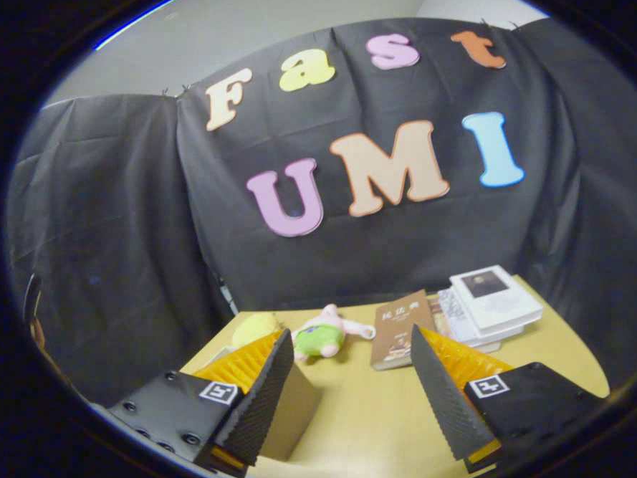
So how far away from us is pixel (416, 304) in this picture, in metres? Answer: roughly 0.606 m
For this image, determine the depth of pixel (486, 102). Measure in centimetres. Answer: roughly 55.5 cm
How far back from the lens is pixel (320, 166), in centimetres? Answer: roughly 85.7 cm
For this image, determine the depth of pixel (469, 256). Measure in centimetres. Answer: roughly 74.5 cm
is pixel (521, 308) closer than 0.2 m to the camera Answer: no
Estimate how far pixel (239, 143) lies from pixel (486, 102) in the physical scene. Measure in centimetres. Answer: roughly 104.1 cm
